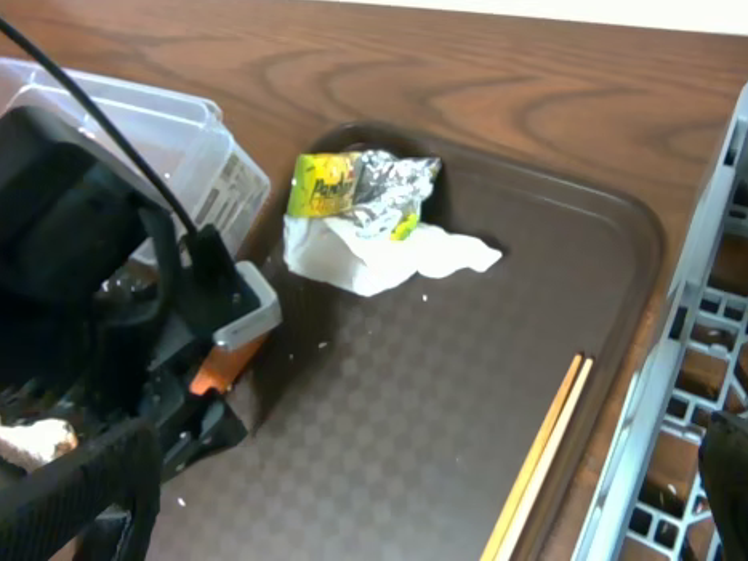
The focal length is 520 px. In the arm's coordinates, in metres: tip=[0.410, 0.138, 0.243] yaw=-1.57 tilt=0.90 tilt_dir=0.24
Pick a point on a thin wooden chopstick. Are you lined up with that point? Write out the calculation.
Thin wooden chopstick: at (535, 449)
Going straight down, the gripper lands at: (553, 495)
Error right in the picture: about -0.009 m
Error up in the picture: about 0.026 m
Picture right, in the arm's axes = (cos(yaw), sin(yaw)) = (cos(-1.57), sin(-1.57)) = (0.001, -1.000)
Picture up, in the arm's axes = (-sin(yaw), cos(yaw)) = (1.000, 0.001)
Move = error right * picture right + error up * picture up = -0.009 * (0.001, -1.000) + 0.026 * (1.000, 0.001) = (0.026, 0.009) m
New position = tip + move = (0.410, 0.138) + (0.026, 0.009) = (0.436, 0.147) m
Distance to move = sqrt(0.026^2 + 0.009^2) = 0.028 m
Lined up (within 0.02 m)? 0.028 >= 0.02, so no
